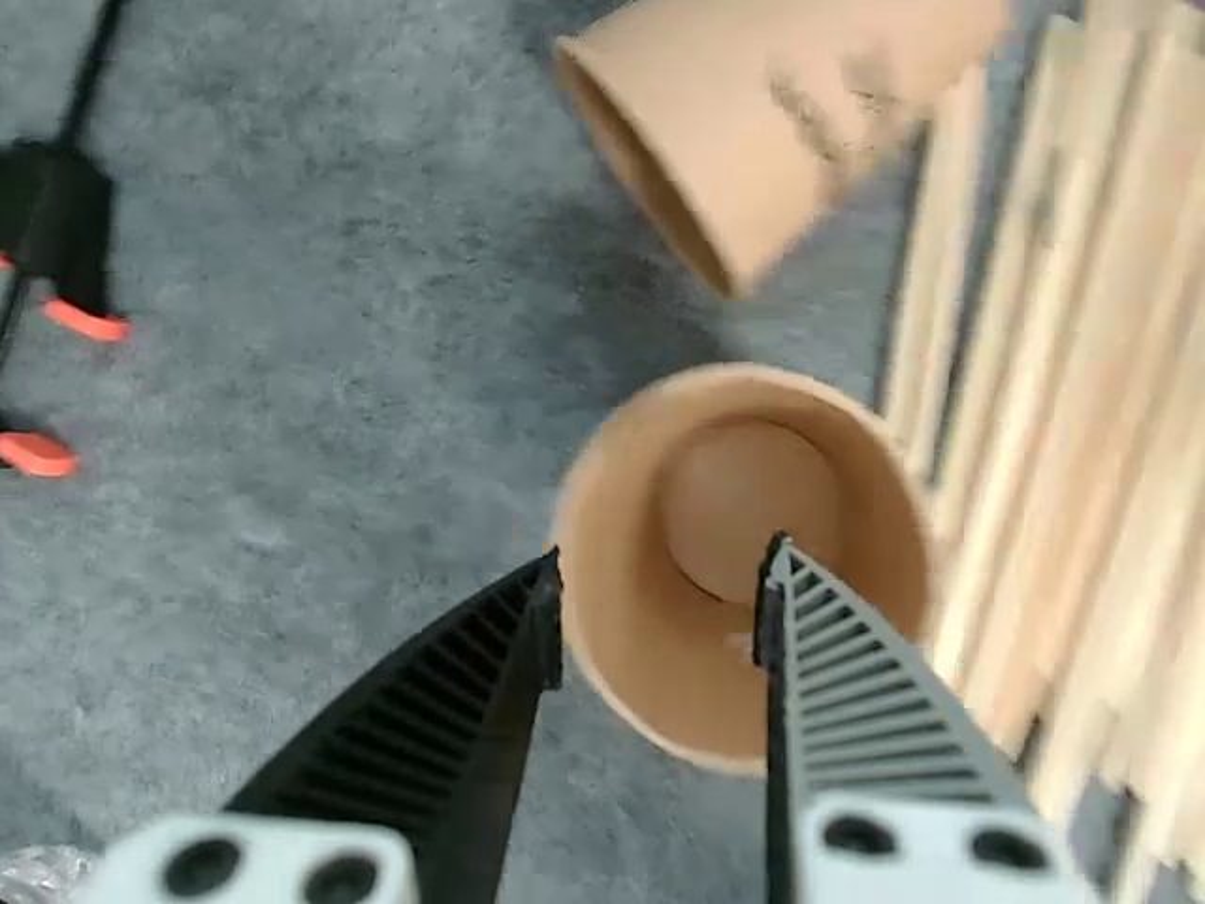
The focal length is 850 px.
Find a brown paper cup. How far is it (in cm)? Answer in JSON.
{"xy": [725, 456], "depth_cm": 24.3}
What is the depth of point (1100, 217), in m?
0.219
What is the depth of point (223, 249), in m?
0.273
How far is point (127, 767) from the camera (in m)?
0.288
